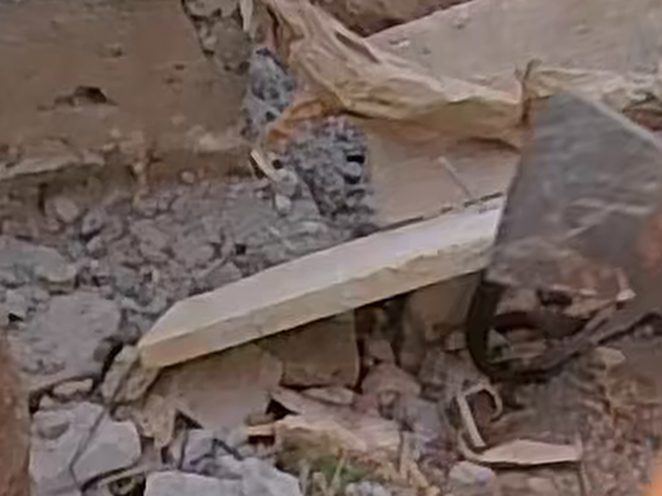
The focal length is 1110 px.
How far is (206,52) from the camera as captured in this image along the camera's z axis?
2.815ft

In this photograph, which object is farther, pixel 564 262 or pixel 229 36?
pixel 229 36

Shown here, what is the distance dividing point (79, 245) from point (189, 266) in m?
0.097

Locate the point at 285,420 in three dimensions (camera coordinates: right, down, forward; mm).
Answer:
(-33, 123, 799)

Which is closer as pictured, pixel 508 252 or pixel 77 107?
pixel 508 252

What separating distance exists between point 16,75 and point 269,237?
0.807 feet

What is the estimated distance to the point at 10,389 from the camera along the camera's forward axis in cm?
55.0

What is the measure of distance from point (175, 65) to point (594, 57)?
341 millimetres

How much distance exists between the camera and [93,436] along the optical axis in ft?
2.418

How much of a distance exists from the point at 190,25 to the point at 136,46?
45 millimetres

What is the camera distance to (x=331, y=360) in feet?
2.827

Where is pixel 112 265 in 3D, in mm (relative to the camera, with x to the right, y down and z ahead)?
(-176, 14, 887)

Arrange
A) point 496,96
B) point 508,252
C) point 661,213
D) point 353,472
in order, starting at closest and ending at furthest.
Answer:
point 661,213
point 508,252
point 353,472
point 496,96

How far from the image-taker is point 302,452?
2.564 ft

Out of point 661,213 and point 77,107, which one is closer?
point 661,213

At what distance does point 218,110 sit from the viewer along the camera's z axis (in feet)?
2.964

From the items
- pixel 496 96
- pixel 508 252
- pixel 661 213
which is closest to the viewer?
pixel 661 213

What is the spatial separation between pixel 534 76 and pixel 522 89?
14 mm

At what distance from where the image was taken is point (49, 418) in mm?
765

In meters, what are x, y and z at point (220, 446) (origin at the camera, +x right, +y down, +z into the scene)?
(-0.078, 0.140, 0.787)

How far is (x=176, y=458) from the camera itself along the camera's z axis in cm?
76.6

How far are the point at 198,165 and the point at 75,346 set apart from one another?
0.682 ft

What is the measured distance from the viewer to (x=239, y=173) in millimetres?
957
